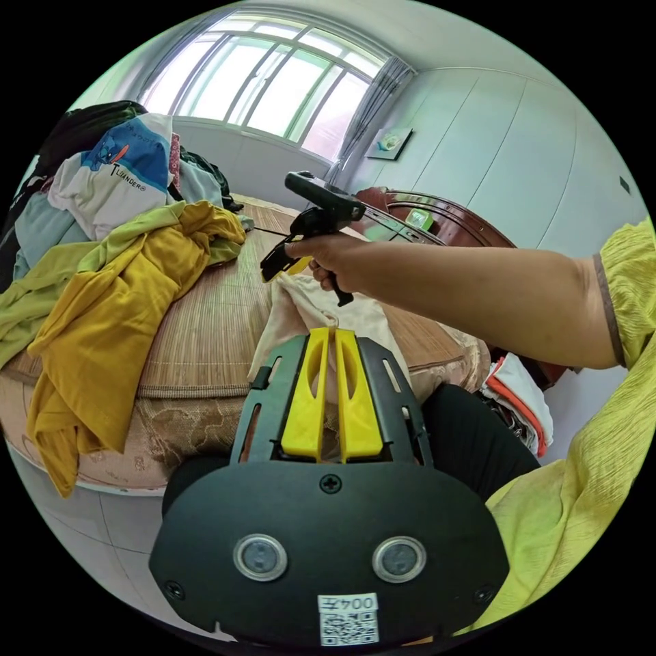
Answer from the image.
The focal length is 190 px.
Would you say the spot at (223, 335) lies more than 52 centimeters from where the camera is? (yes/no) No
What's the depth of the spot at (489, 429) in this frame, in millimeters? That's 419 millimeters.
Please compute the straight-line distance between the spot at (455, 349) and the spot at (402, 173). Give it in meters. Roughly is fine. Best guess: 2.55 meters.
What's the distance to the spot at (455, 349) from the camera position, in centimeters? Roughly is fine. Approximately 91 centimeters.
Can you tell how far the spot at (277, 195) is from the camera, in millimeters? 2547 millimeters or so.
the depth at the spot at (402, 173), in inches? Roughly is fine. It's 79 inches away.
